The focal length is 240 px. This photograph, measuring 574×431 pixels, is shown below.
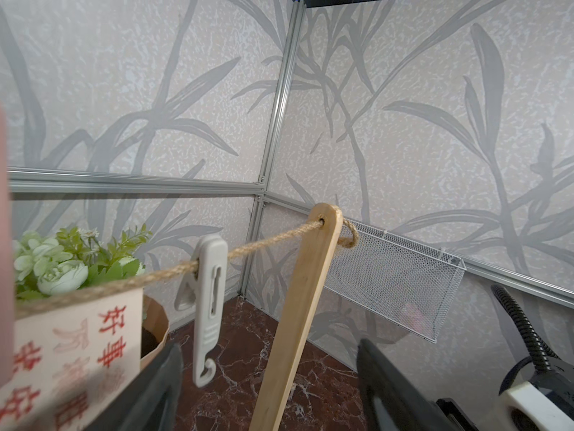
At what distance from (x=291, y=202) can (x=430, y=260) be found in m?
0.424

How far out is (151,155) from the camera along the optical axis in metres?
0.505

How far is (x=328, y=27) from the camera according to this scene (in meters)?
0.749

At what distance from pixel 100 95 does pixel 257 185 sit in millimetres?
502

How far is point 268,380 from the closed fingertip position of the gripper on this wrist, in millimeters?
180

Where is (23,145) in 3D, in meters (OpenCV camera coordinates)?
(-0.393, -0.098, 0.328)

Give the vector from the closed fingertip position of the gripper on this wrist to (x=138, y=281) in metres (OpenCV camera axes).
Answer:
(-0.055, -0.024, 0.002)

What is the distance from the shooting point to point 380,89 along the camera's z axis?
69.8cm

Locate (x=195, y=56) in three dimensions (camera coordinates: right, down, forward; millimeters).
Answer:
(-208, -336, 529)

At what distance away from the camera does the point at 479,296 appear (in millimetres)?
626

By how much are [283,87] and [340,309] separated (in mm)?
706

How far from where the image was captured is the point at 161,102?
1.613 feet

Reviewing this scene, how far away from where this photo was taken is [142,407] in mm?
64

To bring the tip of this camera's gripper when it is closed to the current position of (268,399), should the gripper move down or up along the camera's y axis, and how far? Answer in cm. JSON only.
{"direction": "down", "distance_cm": 12.3}

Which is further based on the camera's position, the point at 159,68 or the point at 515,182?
the point at 515,182

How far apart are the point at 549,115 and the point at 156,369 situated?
2.637 feet

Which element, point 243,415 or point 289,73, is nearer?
point 243,415

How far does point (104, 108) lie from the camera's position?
405mm

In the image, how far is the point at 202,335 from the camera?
4.78 inches

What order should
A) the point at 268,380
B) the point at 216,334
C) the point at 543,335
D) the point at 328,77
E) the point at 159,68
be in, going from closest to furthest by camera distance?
1. the point at 216,334
2. the point at 268,380
3. the point at 159,68
4. the point at 543,335
5. the point at 328,77

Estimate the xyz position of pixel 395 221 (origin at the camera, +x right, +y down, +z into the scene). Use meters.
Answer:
(0.302, 0.014, 0.704)

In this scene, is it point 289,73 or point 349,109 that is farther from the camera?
point 289,73

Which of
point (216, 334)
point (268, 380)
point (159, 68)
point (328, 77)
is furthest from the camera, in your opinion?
point (328, 77)

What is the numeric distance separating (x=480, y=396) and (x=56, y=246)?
92.9 cm

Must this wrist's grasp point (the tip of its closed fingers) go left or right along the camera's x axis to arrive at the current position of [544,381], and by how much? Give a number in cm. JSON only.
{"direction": "right", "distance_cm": 18.2}

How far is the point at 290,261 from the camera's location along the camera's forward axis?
86.3 centimetres

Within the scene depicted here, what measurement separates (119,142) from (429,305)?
796 mm
